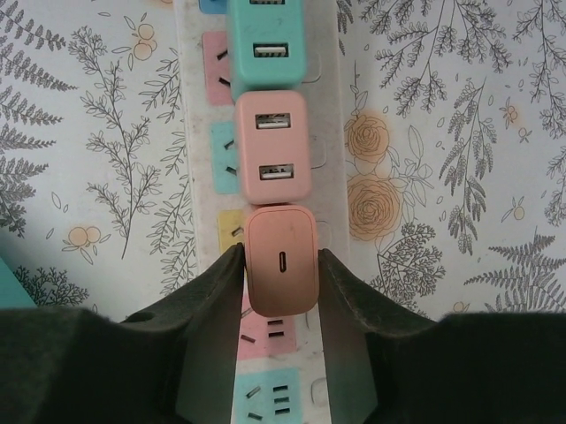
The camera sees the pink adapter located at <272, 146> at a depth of 0.12 meters.
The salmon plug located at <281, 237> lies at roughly 0.13 meters from the camera.
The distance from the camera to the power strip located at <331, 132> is 0.17 meters.
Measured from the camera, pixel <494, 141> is 0.22 meters away.
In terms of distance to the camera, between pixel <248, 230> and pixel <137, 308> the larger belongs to pixel <137, 308>.
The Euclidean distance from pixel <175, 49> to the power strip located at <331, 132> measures 0.10 meters.
